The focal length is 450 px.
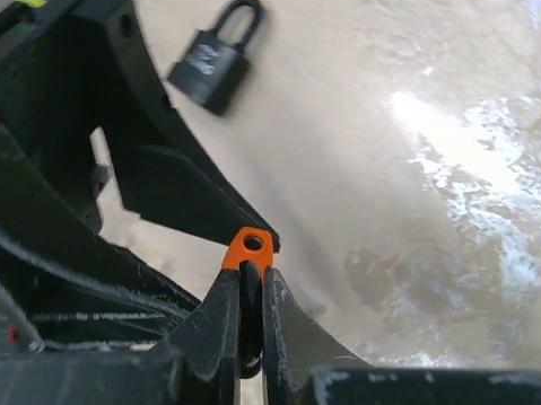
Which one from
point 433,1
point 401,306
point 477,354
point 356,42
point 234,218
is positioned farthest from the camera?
point 356,42

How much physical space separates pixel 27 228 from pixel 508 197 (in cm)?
21.1

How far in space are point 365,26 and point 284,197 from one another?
0.120 metres

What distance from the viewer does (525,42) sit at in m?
0.232

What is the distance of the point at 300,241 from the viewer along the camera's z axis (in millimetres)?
282

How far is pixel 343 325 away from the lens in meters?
0.256

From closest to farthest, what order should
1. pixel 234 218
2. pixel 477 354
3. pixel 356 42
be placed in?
1. pixel 234 218
2. pixel 477 354
3. pixel 356 42

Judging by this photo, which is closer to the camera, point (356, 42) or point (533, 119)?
point (533, 119)

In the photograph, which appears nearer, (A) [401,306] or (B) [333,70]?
(A) [401,306]

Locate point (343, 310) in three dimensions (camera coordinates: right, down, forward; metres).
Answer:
(0.043, 0.063, 0.258)

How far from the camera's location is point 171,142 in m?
0.165

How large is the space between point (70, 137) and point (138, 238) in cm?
22.5

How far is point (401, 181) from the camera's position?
254 millimetres

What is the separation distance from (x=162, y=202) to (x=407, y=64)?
16.8cm

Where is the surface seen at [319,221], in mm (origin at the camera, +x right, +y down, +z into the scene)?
(30, 12, 278)

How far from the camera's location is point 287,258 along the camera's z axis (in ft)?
0.936

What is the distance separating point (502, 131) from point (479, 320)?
0.316 feet

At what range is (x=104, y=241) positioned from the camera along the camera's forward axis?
137 mm

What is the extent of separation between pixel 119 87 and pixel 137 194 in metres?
0.054

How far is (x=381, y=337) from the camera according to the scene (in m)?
0.242

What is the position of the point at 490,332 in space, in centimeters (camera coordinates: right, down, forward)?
(10.7, 6.3, 21.4)

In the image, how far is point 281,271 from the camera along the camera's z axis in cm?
28.5

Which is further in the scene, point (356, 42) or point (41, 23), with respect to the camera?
point (356, 42)
